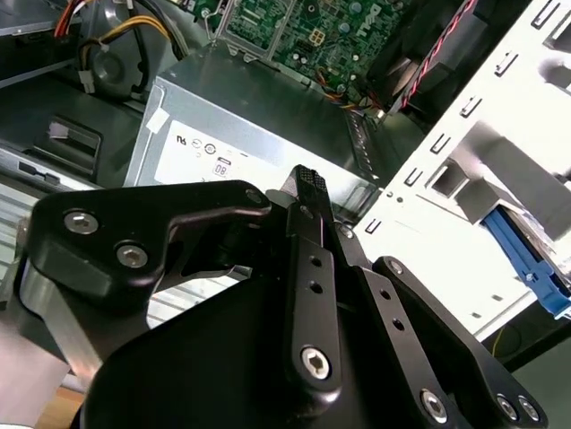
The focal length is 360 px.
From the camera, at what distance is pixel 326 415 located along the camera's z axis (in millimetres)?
64

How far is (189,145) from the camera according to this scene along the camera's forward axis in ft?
0.674

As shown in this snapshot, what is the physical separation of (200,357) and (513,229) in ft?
1.130

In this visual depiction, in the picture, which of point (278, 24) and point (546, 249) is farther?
point (546, 249)

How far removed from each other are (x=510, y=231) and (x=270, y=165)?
249mm

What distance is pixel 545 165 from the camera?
1.180 ft

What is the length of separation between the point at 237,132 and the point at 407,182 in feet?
0.323

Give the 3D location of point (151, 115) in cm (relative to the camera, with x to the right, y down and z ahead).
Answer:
(-7.4, -5.5, 19.6)

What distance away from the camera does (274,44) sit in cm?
28.2

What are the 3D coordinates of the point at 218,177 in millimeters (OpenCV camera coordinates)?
(-41, -23, 216)

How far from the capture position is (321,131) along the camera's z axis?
24.2cm

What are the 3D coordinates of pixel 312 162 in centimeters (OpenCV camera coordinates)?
(1.6, -3.0, 20.8)

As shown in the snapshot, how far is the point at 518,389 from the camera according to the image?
8.6 cm

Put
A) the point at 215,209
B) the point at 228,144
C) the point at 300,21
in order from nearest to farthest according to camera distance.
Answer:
the point at 215,209 < the point at 228,144 < the point at 300,21

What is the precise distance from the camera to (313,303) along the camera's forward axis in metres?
0.079

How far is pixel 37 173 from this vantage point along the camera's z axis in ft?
0.691

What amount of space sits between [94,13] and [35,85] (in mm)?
80

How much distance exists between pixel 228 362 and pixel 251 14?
0.293 meters

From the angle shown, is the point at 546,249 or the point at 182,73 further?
the point at 546,249

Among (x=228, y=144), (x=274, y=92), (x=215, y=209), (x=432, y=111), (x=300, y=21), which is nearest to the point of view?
(x=215, y=209)

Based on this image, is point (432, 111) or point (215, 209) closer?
point (215, 209)

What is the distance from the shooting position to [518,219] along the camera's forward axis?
1.107 ft
